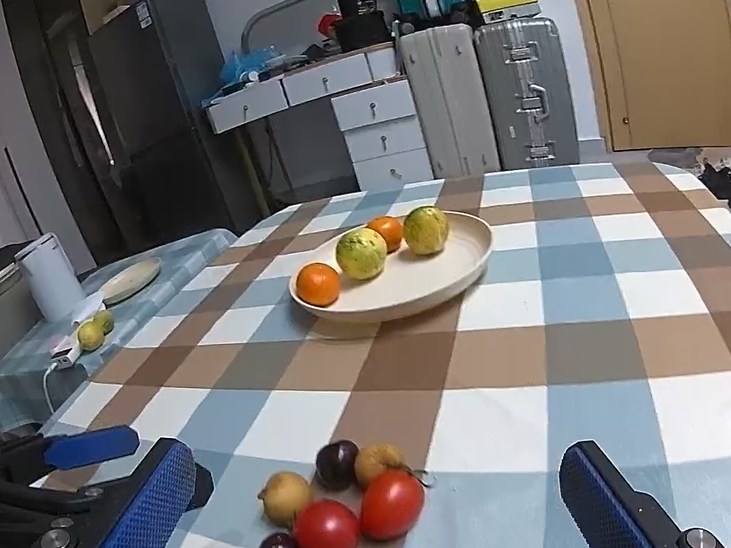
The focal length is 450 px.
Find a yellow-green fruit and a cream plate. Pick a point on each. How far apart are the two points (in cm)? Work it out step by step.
Yellow-green fruit: pixel (362, 251), depth ≈ 41.2 cm
Cream plate: pixel (129, 281), depth ≈ 97.2 cm
Difference in the image plane ≈ 59.9 cm
Depth difference = 97.2 − 41.2 = 56.0 cm
Total distance = √(difference in the image plane² + depth difference²) = √(59.9² + 56.0²) = 82.0 cm
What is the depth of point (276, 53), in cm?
207.9
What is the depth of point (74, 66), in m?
1.912
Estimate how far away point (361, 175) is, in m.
2.019
